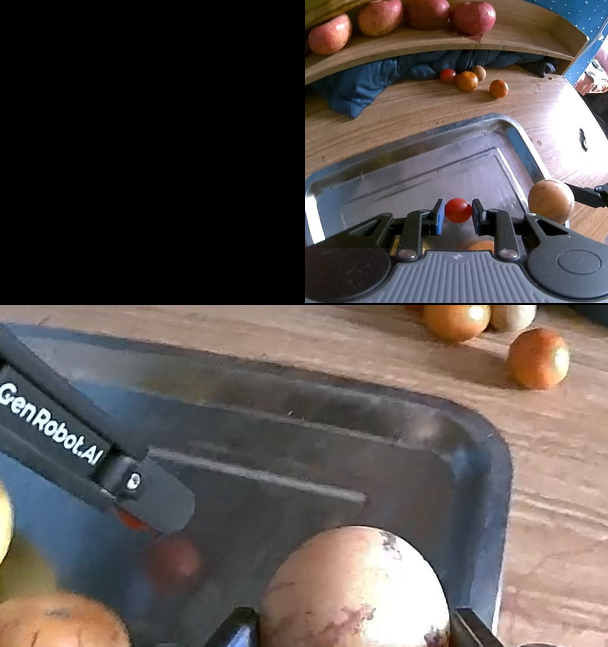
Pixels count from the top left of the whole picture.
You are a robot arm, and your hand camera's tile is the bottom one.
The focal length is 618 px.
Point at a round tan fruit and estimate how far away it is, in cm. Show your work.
Location: (354, 619)
Edge pixels: (259, 622), (449, 622)
Span in pixels = 449 - 259 = 190 px
Real span ≈ 4.1 cm
Depth = focal length * real span / span in pixels = 618 * 4.1 / 190 = 13.3 cm
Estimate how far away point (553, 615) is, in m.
0.211
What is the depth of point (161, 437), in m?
0.259
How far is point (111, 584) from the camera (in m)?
0.213
